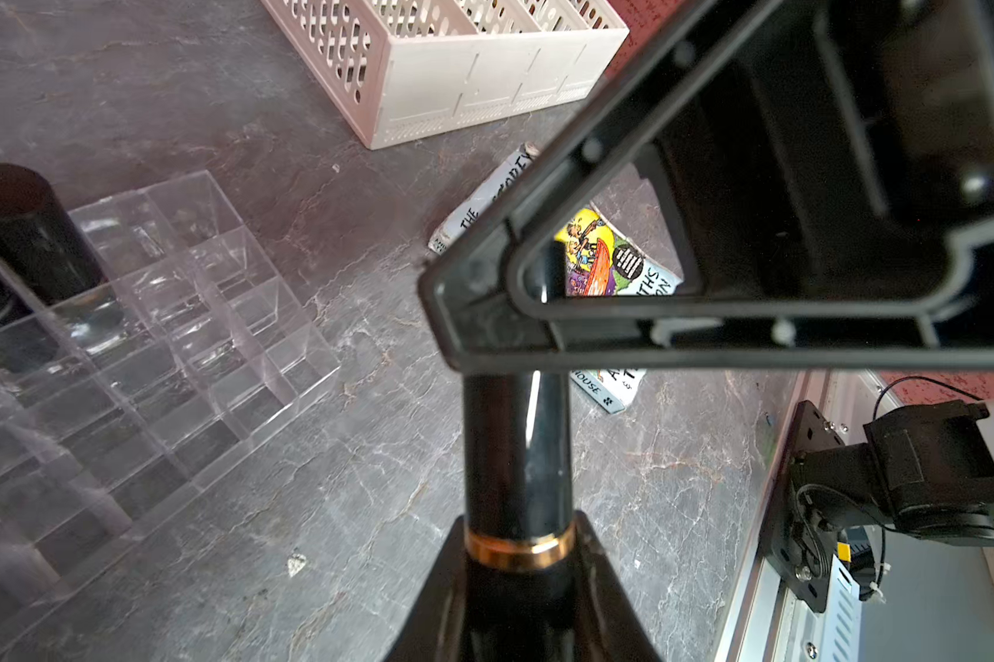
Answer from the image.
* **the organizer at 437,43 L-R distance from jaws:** left by 2 inches
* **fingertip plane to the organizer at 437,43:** 10 inches
